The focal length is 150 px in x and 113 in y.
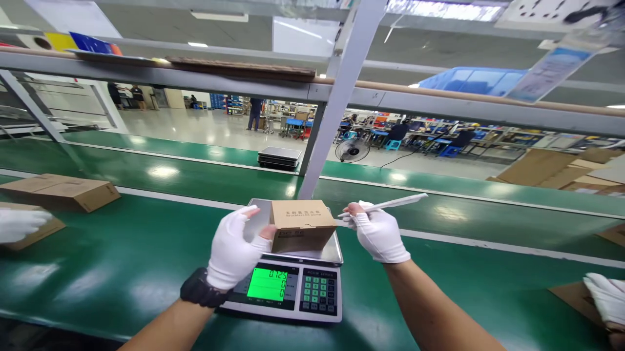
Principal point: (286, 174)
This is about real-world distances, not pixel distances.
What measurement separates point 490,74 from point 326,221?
535 millimetres

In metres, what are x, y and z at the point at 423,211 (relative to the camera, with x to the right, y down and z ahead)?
(0.682, 0.242, 0.759)

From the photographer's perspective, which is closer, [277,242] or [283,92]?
[277,242]

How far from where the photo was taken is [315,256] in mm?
343

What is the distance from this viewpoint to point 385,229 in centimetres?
23.8

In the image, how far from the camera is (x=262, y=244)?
23.3cm

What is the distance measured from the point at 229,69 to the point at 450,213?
1213 millimetres

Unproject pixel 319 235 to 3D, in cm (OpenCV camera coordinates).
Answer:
(6.6, 16.1, 30.8)

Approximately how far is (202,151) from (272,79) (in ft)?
20.41

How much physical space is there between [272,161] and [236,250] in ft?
2.63

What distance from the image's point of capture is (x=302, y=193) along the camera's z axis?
49.6cm

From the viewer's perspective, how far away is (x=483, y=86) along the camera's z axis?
33.6 cm

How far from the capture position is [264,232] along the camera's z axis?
239 mm

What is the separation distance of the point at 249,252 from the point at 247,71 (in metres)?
0.47

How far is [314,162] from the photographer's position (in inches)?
16.56

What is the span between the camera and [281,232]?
285 mm

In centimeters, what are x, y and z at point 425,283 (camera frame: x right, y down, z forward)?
(19.2, 19.9, 21.1)

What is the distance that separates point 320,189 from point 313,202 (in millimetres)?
531

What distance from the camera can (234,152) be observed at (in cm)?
694.9
